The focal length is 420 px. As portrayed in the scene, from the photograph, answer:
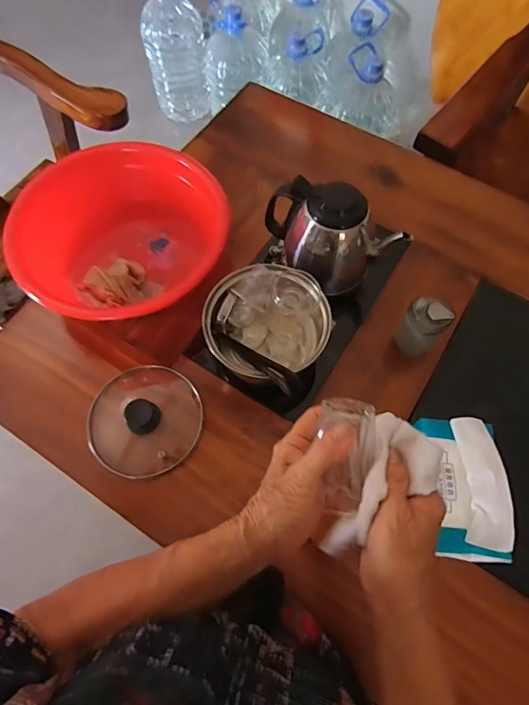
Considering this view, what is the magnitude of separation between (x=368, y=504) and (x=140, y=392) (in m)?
0.420

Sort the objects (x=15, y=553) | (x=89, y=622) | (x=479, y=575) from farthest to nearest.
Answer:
(x=15, y=553) > (x=479, y=575) > (x=89, y=622)

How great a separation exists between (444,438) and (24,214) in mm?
644

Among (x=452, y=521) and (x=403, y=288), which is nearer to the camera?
(x=452, y=521)

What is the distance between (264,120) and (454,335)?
55.9 cm

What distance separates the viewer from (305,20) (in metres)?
1.494

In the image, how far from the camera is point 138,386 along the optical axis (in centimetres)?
63.2

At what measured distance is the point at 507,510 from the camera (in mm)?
442

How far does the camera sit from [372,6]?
1.361 m

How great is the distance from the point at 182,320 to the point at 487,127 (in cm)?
111.2

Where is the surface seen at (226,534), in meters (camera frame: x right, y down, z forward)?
(-0.029, 0.139, 0.321)

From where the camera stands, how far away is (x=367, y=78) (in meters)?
1.297

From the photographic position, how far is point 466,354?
0.598m

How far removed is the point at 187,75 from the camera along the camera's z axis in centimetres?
169.6

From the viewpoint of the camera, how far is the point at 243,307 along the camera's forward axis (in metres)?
0.547

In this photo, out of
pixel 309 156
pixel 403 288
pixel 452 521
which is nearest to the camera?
pixel 452 521

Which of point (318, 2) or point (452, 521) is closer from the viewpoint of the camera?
point (452, 521)

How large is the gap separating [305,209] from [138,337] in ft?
1.012

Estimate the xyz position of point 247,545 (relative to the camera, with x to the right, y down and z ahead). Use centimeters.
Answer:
(-1.3, 14.5, 31.3)

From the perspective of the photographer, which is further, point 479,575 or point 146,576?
point 479,575

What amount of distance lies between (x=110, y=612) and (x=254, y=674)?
11.2 cm

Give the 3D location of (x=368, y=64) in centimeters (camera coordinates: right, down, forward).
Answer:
(31.7, -88.4, 128.6)

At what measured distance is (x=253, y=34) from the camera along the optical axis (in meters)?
1.401
